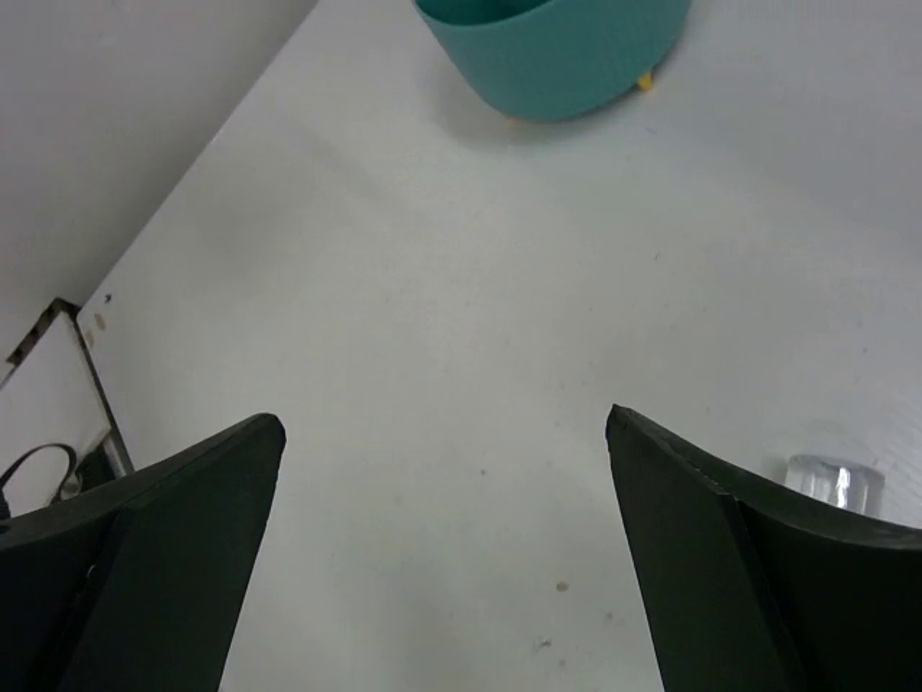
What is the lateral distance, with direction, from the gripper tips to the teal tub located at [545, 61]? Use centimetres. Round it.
Right by 5cm
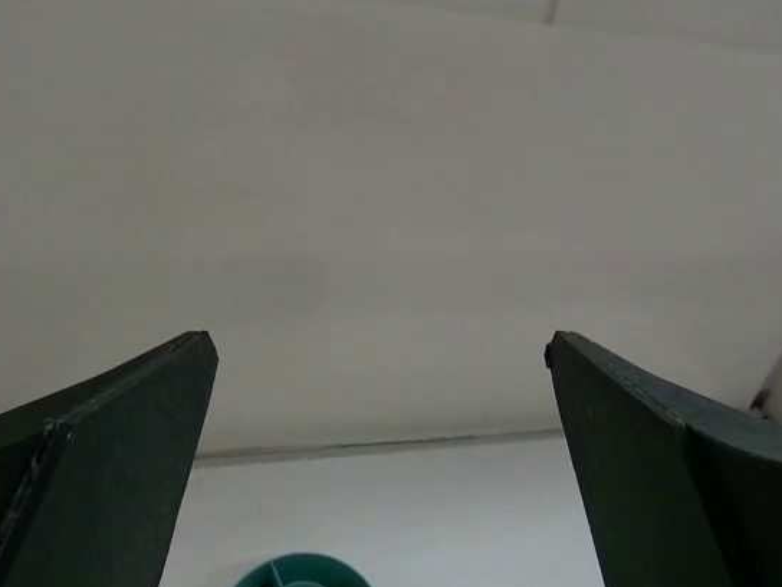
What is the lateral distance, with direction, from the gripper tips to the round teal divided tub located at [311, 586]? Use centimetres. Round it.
Left by 8cm
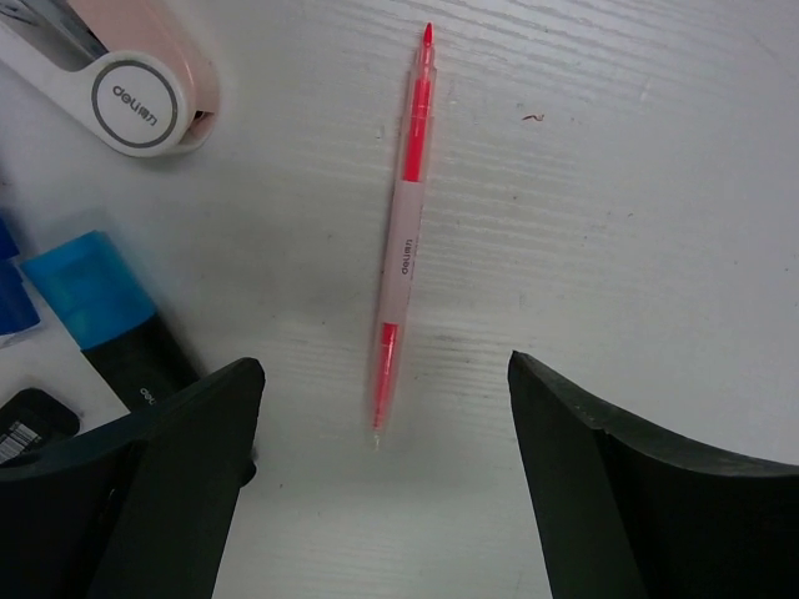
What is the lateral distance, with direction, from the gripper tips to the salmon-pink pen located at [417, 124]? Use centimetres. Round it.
Right by 1cm
